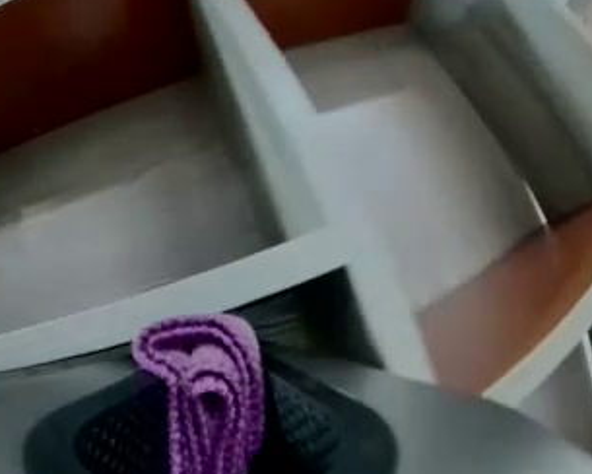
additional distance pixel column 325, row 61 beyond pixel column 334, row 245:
178 mm
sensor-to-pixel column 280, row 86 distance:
88 mm
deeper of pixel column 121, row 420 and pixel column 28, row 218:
Pixel column 28, row 218
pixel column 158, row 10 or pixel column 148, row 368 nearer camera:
Pixel column 148, row 368
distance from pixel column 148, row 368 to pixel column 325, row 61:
285 mm
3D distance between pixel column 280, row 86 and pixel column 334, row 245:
54 mm
